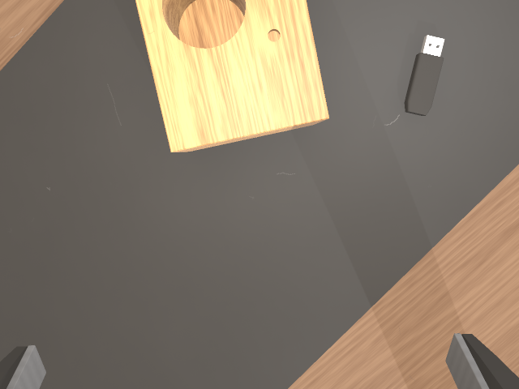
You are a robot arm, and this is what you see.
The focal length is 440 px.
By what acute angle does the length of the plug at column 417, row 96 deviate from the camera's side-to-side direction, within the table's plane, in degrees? roughly 78°
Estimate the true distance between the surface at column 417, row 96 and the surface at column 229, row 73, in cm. roughly 13cm
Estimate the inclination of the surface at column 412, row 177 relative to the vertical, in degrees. roughly 90°
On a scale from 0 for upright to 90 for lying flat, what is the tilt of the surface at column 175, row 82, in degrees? roughly 90°
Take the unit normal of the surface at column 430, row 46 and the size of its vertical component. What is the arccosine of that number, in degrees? roughly 0°
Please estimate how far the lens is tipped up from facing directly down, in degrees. roughly 6°
